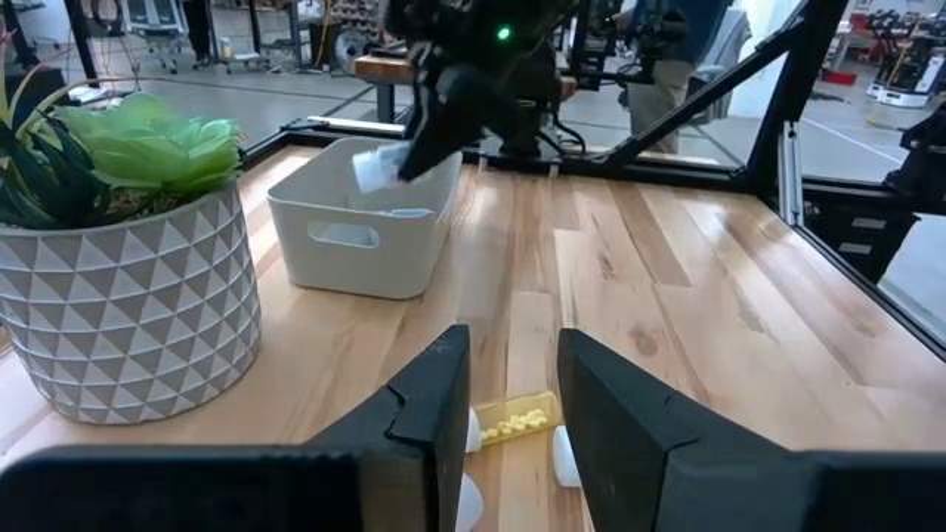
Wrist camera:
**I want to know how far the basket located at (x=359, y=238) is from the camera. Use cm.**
39.4

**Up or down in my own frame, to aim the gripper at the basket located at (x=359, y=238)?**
down

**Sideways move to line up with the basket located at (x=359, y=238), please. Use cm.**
left 10.7

